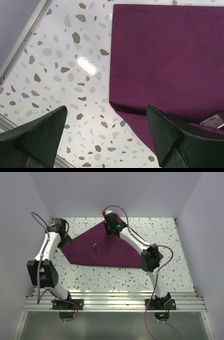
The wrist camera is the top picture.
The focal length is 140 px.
The approach-axis offset between the TCP and the printed label at (211, 121) is 4.5 centimetres.
The side offset from the fingertips to the printed label at (211, 121) works out to 20.5 centimetres right.
